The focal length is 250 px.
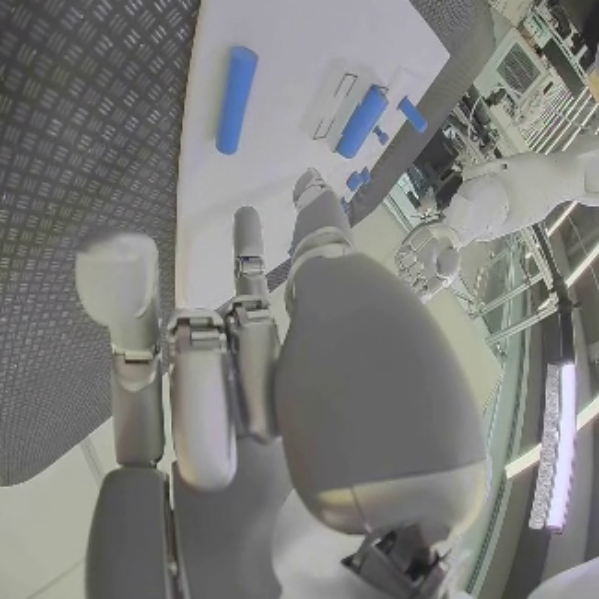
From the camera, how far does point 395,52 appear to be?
0.180 metres

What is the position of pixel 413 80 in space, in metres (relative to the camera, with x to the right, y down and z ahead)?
(0.147, -0.223, 0.247)

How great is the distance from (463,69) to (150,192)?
556mm

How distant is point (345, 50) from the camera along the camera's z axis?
145 millimetres

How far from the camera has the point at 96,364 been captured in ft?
0.722

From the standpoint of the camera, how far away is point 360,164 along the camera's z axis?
1.167 feet

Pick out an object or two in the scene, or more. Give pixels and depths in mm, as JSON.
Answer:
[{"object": "bar", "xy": [240, 98], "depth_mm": 106}]

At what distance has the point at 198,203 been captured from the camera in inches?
6.80

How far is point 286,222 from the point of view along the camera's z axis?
323mm

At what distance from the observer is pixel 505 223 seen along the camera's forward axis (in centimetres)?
34.2

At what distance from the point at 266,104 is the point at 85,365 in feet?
0.886

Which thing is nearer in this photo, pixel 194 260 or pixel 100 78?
pixel 100 78

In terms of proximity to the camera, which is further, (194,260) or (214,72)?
(194,260)

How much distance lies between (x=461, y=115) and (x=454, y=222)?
528 mm

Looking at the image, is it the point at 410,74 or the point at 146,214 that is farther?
the point at 410,74

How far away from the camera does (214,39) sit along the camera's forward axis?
3.41 inches

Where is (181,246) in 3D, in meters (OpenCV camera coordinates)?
(-0.102, -0.036, 0.197)

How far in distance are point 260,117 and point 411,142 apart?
511 mm
